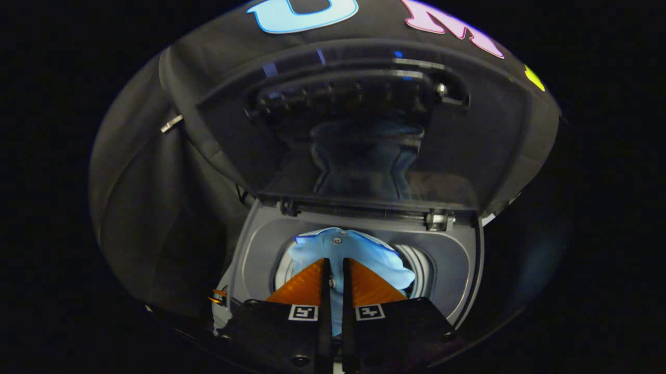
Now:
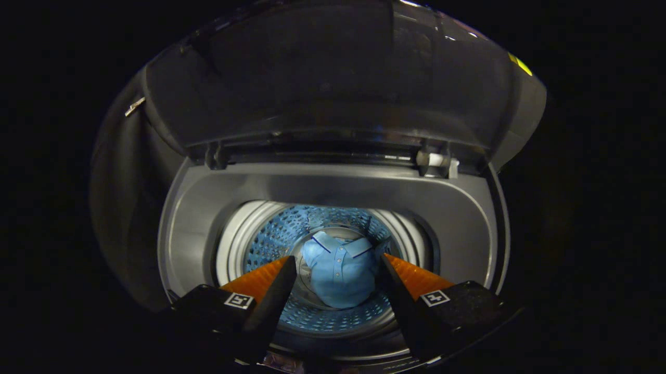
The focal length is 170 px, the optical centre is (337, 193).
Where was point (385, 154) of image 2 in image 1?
[406, 215]
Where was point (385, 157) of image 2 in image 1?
[405, 216]
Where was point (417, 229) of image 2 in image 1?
[426, 259]
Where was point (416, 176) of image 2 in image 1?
[424, 230]
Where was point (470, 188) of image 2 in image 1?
[460, 236]
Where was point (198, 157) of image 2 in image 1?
[265, 200]
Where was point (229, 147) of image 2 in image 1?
[297, 201]
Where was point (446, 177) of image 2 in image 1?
[444, 230]
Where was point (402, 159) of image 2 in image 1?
[417, 218]
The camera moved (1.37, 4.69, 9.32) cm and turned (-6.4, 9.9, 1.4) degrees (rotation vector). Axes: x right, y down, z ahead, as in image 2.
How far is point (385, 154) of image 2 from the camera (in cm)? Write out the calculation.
Match in image 1: (406, 215)
Lens distortion: too large to triangulate
Depth by eye ≈ 14.5 cm
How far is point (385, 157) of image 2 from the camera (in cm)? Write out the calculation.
Match in image 1: (405, 216)
Lens distortion: too large to triangulate
Depth by eye ≈ 14.6 cm
